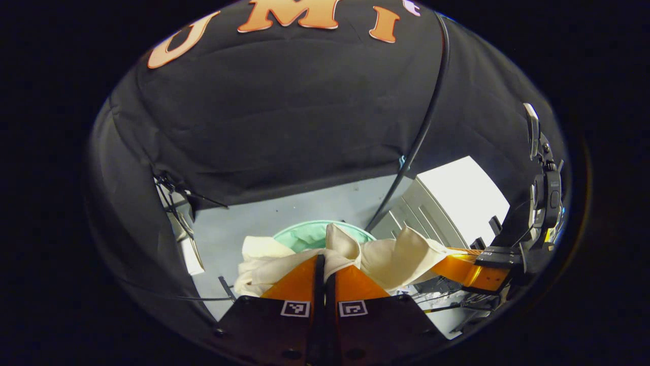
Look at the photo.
* **nearer of the spot at <433, 165> and the spot at <336, 106>:** spot at <336, 106>
* **the spot at <223, 210> distance to camera (meters):** 0.905
* **proximity winner the spot at <314, 174> vs the spot at <339, 115>:** spot at <339, 115>
* **front-most of the spot at <299, 147>, the spot at <249, 121>:** spot at <249, 121>
* **point-to-point distance the spot at <433, 165>–the spot at <249, 121> (meters):** 1.247
* **Distance (the spot at <314, 174>, the spot at <339, 115>) (meters):** 0.440
